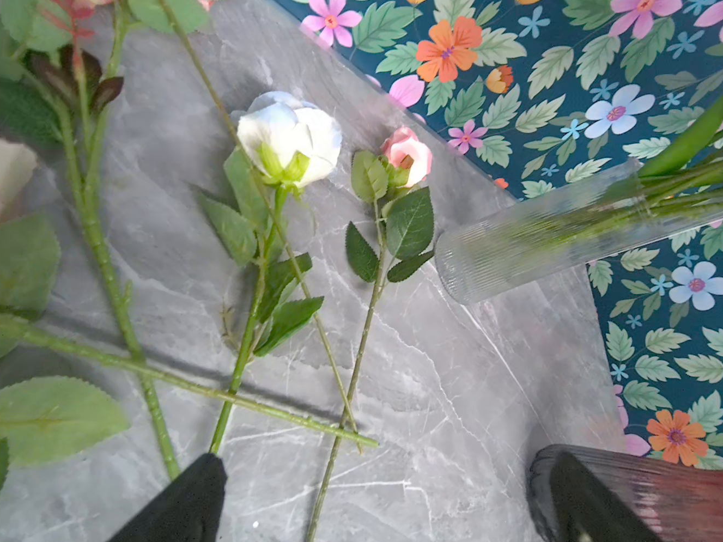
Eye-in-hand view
Query: If a reach ended at the vase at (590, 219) instead of the white rose at (281, 121), which way must the arm go to fix it, left or right?
Result: left
Query: If the robot visits the vase first and then the white rose at (281, 121), which way does it travel between them, left or right?
Result: left
Query: Going from the bottom of the image toward the top, which do you get to later: the vase or the white rose at (281, 121)?
Result: the white rose
